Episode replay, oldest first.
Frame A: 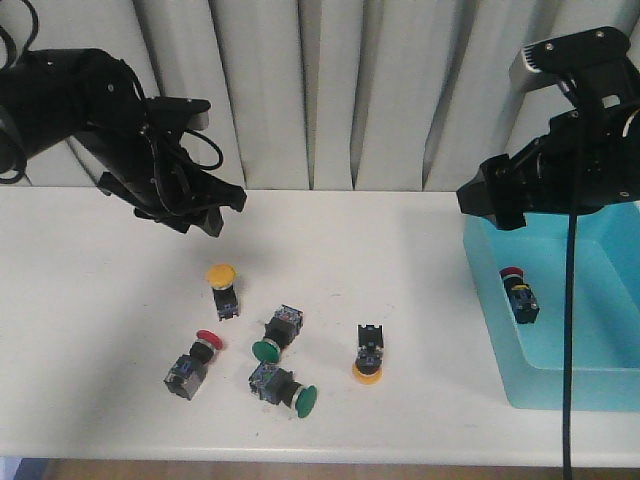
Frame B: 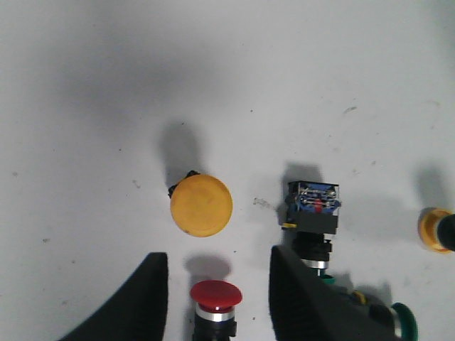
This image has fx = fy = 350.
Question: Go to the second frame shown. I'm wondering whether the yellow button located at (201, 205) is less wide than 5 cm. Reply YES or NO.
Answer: YES.

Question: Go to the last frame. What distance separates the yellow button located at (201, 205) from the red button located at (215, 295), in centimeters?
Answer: ~8.6 cm.

